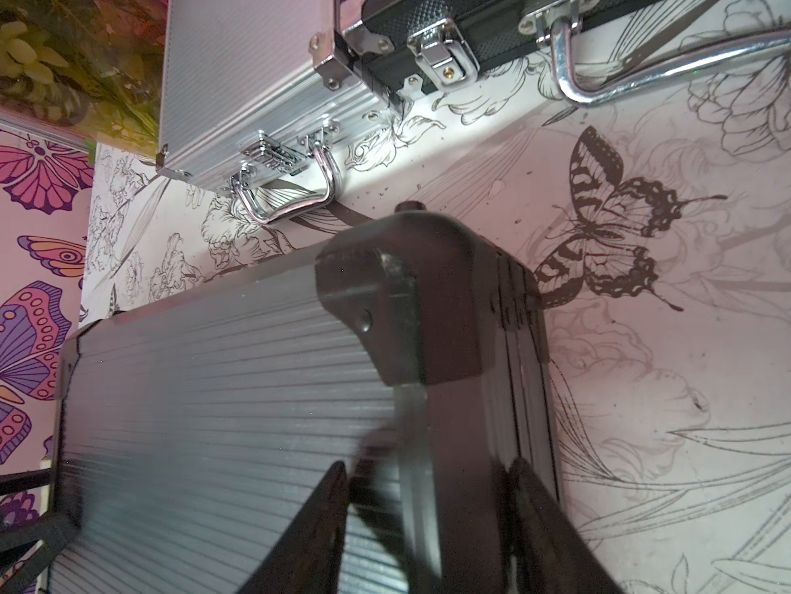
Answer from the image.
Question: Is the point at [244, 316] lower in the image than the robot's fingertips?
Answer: no

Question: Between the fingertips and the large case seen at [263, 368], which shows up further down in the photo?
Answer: the fingertips

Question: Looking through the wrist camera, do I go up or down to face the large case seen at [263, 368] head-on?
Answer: up

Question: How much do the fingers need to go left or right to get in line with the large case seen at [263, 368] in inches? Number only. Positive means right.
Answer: -2.3

